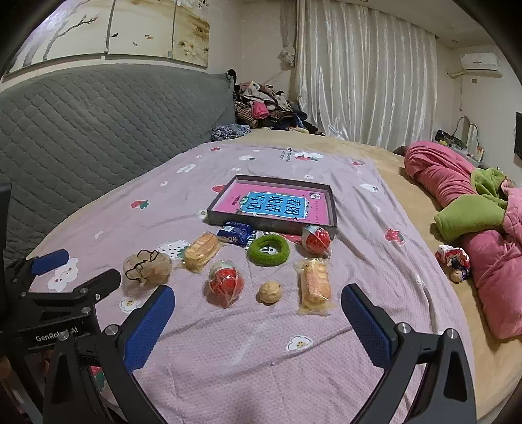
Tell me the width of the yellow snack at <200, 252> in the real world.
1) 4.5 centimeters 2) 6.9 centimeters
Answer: 1
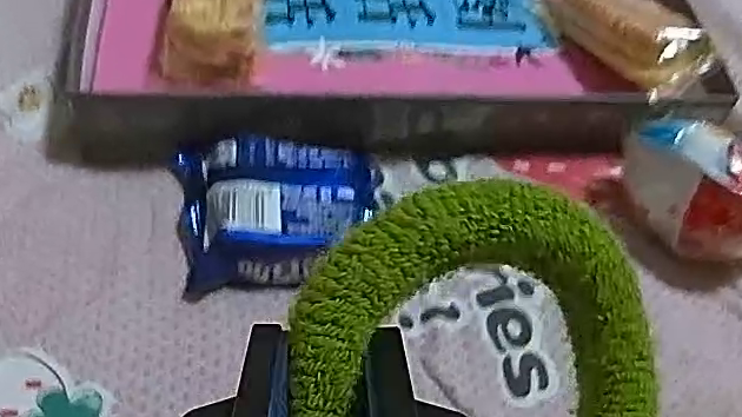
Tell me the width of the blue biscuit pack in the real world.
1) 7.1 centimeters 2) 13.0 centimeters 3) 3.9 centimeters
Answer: 1
